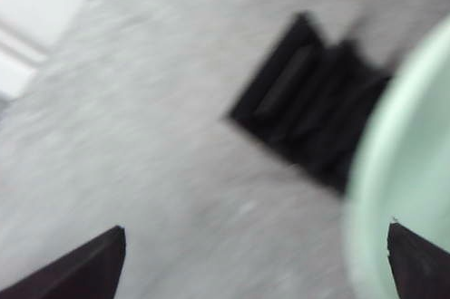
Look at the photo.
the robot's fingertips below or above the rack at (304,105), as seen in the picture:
Below.
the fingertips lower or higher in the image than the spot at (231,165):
Lower.
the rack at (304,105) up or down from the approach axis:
Down.
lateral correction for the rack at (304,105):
1.6 in right.
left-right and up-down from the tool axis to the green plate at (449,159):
4.2 in right, then 0.8 in down.
